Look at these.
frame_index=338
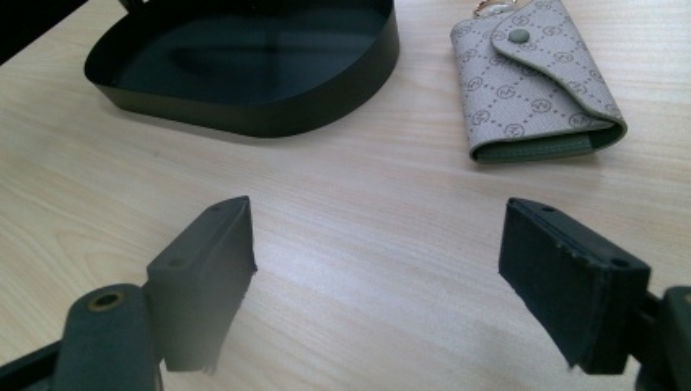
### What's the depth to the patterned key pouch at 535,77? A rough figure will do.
0.17 m

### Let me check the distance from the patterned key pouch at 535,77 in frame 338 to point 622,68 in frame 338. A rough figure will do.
0.06 m

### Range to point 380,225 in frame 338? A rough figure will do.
0.18 m

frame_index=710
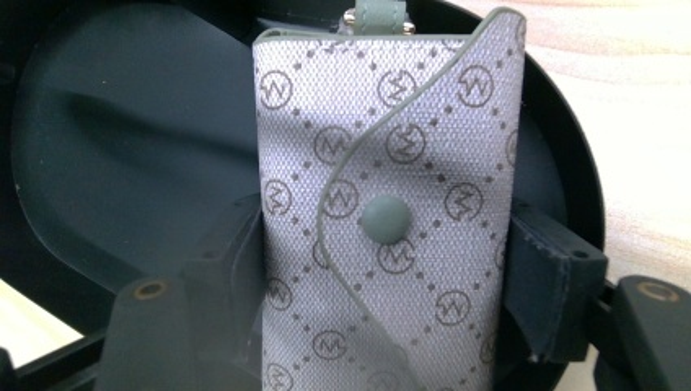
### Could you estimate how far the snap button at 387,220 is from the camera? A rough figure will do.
0.08 m

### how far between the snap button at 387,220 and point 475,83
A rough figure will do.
0.03 m

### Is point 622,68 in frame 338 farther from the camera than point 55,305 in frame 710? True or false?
true

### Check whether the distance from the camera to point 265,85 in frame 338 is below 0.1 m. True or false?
false

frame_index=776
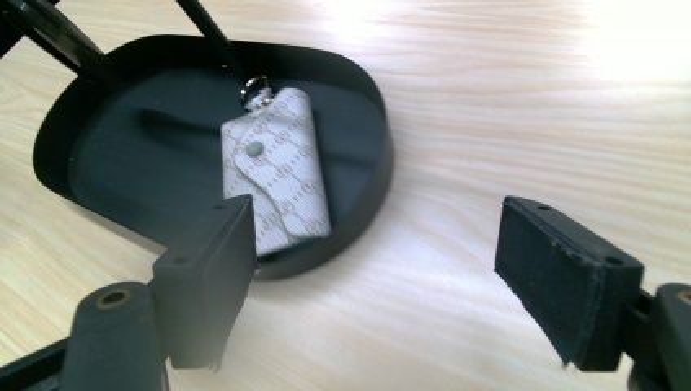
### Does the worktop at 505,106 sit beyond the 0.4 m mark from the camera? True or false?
false

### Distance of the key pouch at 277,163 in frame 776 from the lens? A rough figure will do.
0.20 m

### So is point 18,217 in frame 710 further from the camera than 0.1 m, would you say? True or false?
true

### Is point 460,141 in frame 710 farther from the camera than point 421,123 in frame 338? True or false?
false

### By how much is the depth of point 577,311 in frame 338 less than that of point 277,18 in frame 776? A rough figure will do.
0.25 m

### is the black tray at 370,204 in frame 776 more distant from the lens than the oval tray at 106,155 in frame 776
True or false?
false

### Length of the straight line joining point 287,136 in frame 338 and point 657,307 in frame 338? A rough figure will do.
0.20 m

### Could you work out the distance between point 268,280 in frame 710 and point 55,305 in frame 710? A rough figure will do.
0.14 m

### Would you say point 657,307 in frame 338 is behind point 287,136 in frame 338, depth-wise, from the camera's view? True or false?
false

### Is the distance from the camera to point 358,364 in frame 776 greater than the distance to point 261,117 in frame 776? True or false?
false

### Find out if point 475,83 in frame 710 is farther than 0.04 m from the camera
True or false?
true

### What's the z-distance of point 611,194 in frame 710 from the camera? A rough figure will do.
0.11 m

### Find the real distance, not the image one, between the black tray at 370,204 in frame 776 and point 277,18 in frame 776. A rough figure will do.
0.22 m

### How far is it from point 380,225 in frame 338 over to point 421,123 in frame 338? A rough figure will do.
0.07 m

